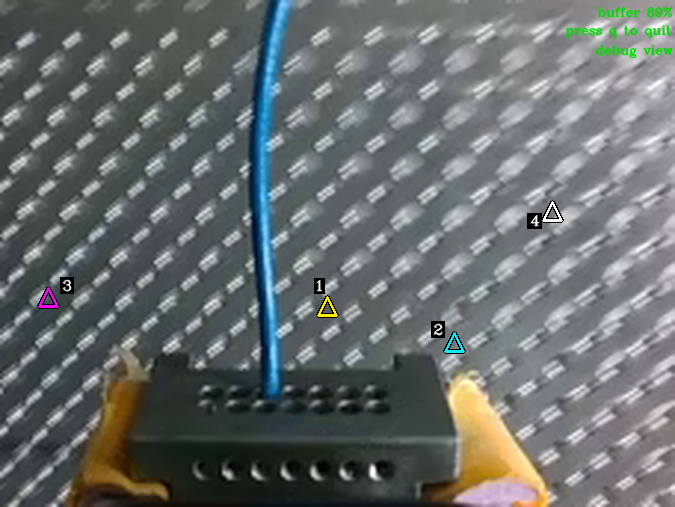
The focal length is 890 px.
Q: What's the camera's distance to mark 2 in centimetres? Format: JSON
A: {"result_cm": 36.5}
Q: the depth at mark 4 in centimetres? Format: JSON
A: {"result_cm": 34.5}
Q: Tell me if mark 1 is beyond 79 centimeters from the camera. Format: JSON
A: {"result": false}
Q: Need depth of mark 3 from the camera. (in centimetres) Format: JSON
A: {"result_cm": 38.6}
